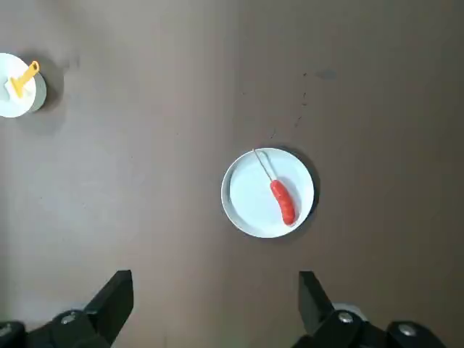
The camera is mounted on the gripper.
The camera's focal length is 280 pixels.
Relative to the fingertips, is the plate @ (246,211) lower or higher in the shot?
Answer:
higher
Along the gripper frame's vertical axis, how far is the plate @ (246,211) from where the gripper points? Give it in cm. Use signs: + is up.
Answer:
-6.9
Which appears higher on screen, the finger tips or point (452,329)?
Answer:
the finger tips
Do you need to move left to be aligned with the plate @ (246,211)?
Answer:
nope
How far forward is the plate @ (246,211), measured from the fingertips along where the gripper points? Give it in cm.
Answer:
42.0
